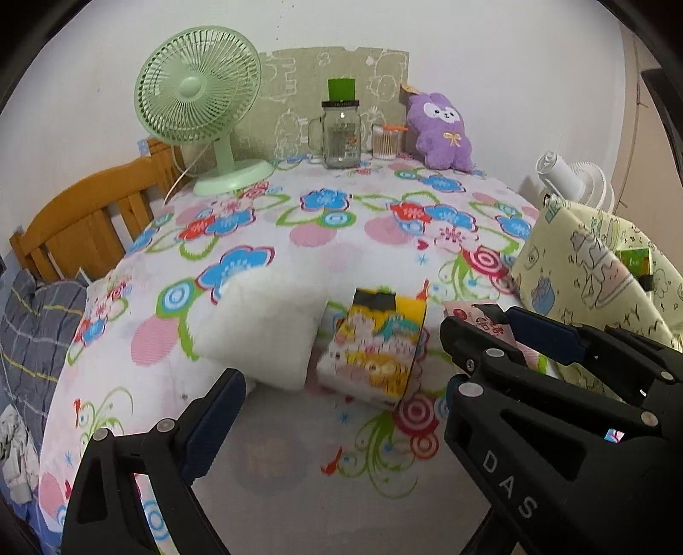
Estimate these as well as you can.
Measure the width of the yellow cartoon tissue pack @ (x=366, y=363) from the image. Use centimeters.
5.0 centimeters
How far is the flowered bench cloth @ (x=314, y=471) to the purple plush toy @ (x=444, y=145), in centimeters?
58.1 centimeters
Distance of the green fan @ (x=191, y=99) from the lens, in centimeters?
25.6 centimeters
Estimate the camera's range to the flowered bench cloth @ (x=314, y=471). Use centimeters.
12.3 centimeters
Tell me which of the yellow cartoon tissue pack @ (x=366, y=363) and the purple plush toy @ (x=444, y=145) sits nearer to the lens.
The yellow cartoon tissue pack
